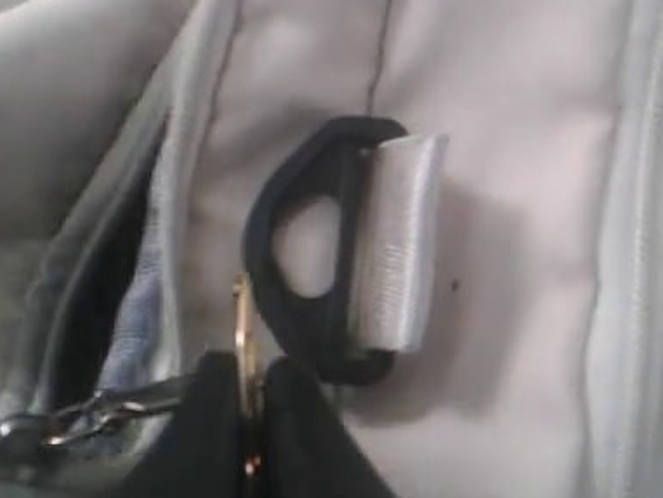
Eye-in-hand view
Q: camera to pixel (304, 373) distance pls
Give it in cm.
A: 11.1 cm
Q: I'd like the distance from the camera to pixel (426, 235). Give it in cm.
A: 12.0 cm
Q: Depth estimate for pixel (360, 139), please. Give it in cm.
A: 13.5 cm
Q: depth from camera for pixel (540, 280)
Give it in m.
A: 0.130 m
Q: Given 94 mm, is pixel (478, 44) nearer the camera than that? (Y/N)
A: N
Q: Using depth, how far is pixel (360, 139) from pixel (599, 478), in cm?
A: 5.8 cm
